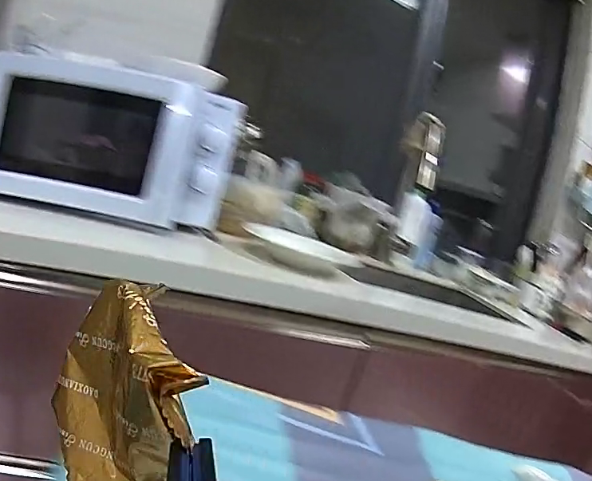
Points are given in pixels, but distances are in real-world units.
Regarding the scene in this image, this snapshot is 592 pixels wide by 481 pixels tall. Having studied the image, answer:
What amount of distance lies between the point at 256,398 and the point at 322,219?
865 mm

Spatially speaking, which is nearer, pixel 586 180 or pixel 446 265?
pixel 446 265

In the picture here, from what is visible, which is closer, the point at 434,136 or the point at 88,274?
the point at 88,274

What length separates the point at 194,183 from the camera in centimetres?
84.0

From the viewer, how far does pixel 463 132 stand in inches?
66.52

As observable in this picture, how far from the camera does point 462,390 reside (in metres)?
0.930

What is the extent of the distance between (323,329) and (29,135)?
563 mm

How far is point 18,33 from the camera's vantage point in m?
0.811

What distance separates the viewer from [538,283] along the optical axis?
1.676 metres

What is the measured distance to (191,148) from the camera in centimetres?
82.1

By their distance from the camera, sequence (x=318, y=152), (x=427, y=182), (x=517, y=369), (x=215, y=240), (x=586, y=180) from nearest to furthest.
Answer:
1. (x=215, y=240)
2. (x=517, y=369)
3. (x=427, y=182)
4. (x=318, y=152)
5. (x=586, y=180)

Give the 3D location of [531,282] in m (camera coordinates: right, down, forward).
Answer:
(0.889, 0.117, 1.694)

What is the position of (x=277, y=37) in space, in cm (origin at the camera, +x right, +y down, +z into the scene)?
(-2.8, -57.6, 131.7)

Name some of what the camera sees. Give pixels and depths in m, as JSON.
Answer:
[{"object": "gold foil wrapper", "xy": [121, 398], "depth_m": 0.117}, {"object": "boxy white microwave", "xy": [101, 151], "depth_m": 0.733}]

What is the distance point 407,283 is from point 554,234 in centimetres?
95.7

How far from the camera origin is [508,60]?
1.724 m

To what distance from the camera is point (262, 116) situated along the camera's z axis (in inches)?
52.72
